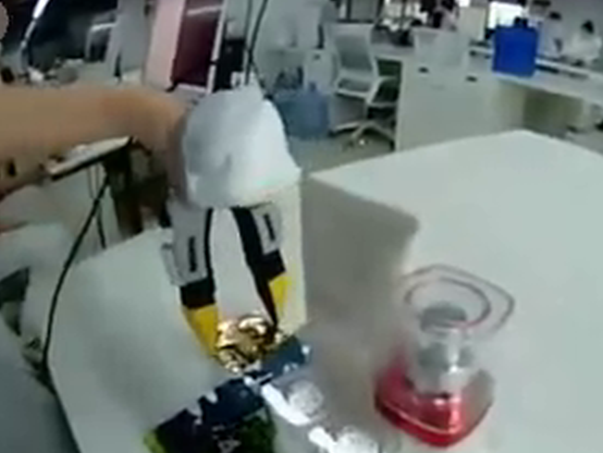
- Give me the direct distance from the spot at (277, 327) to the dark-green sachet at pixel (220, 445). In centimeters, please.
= 13.1
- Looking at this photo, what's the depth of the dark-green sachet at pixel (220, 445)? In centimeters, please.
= 28.0
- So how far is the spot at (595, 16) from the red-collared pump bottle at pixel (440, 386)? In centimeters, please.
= 555.5
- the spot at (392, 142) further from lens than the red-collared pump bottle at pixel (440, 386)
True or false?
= True
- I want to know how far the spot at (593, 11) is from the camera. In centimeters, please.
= 404.1
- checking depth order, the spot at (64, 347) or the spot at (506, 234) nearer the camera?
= spot at (64, 347)
